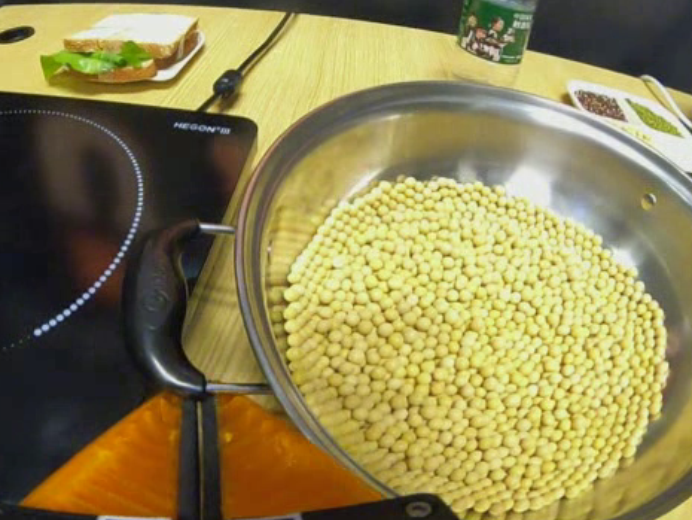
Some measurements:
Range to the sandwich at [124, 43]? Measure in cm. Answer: 34.5 cm.
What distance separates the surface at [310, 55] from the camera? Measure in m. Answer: 0.458 m.
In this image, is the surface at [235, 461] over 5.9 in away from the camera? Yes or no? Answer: No.
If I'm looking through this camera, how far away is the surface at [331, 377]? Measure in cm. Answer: 21.0 cm.
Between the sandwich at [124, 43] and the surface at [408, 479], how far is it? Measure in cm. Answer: 41.9 cm.
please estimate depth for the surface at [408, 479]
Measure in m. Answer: 0.182 m.
